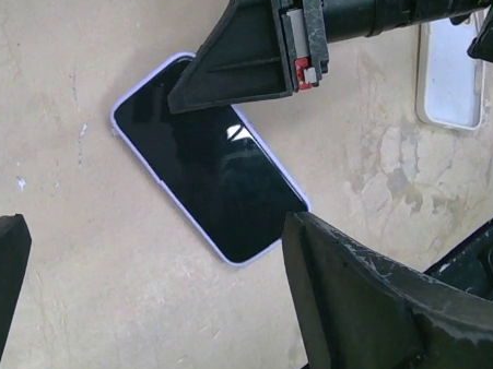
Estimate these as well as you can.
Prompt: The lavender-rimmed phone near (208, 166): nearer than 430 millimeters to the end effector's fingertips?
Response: yep

